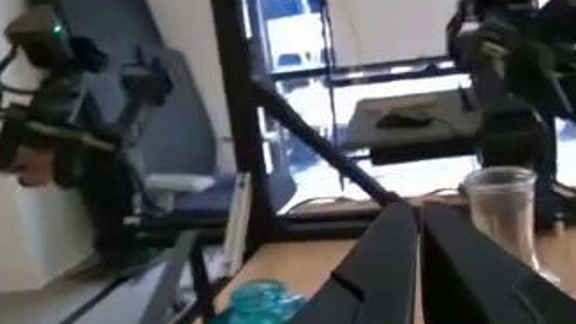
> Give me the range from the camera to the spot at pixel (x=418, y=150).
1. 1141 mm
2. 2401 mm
1. 1141 mm
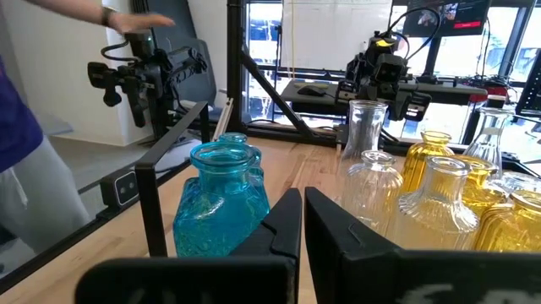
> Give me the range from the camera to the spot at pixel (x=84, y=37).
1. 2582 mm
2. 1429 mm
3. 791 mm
1. 2582 mm
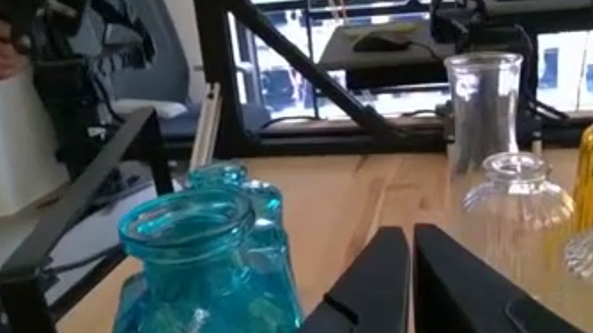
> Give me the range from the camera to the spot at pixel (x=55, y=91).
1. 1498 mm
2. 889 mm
2. 889 mm
